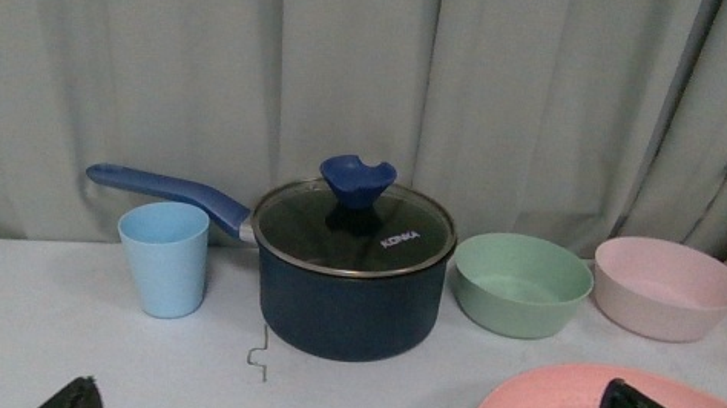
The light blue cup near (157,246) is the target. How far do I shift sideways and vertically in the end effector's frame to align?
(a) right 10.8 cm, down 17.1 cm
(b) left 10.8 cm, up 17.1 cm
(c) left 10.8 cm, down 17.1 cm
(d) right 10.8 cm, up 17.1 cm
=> c
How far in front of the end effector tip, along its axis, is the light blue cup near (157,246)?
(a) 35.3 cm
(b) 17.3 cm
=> a
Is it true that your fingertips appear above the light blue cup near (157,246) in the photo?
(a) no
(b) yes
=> a
